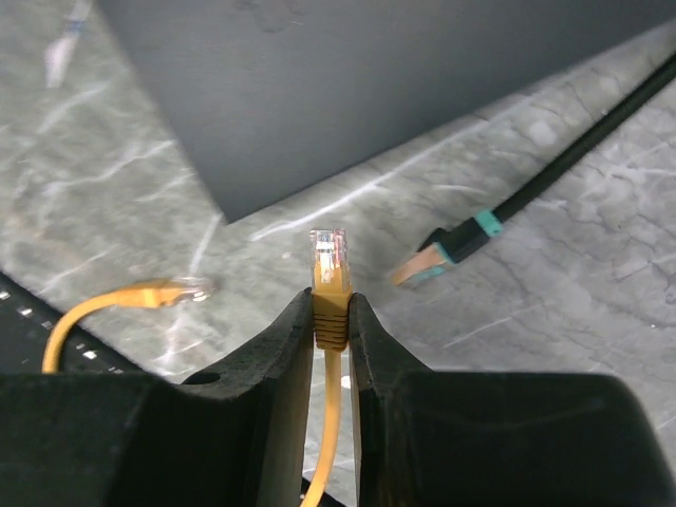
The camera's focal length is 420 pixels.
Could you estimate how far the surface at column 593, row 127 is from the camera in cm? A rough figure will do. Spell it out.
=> Thirteen centimetres.
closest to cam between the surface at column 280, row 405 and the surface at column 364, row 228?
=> The surface at column 280, row 405.
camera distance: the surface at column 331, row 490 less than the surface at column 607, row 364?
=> No.
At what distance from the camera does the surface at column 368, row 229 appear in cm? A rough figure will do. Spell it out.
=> Sixteen centimetres.
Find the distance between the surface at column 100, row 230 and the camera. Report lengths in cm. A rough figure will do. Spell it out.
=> Nineteen centimetres.
